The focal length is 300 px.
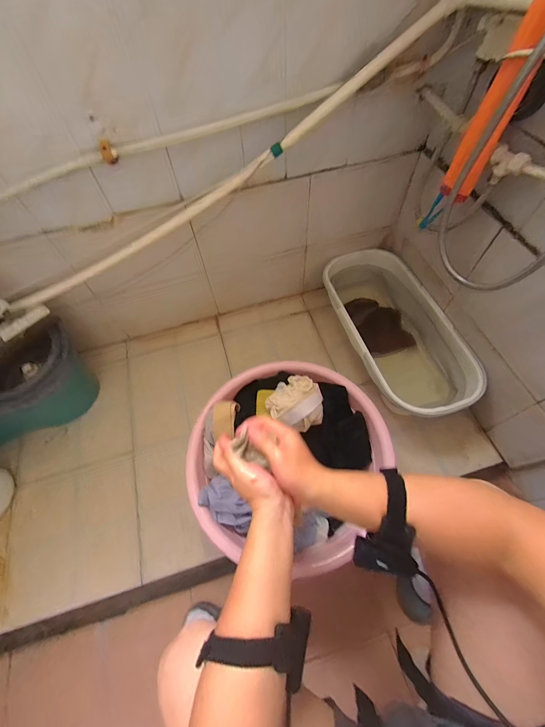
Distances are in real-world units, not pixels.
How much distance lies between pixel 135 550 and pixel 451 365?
907 millimetres

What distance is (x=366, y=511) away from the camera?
1.138ft

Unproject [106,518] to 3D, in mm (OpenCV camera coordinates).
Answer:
(-405, 379, 735)

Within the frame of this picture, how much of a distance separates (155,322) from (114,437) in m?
0.361

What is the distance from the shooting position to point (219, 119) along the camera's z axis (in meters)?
0.567

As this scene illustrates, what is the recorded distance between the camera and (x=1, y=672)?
0.649 metres

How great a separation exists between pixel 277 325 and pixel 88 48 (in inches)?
27.17

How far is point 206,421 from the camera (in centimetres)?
65.1

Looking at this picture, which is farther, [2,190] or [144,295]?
[144,295]

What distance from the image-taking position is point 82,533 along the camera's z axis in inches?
28.50

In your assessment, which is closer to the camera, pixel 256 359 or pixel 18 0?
pixel 18 0

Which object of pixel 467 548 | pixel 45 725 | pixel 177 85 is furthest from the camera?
pixel 45 725

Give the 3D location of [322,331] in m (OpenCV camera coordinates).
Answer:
(0.158, -0.103, 0.955)

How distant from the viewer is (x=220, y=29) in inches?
18.72

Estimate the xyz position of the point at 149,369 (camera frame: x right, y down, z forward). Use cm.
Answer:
(-37.3, 1.9, 90.7)

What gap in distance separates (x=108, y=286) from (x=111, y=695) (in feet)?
3.030

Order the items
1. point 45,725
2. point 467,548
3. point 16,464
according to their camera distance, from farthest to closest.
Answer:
point 16,464 > point 45,725 > point 467,548

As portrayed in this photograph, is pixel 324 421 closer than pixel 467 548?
No

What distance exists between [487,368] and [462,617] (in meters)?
0.531

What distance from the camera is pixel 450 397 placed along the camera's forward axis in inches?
31.08

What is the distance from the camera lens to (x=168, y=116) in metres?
0.547

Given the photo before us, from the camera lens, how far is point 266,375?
71.1 centimetres

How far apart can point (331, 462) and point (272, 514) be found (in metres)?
0.291
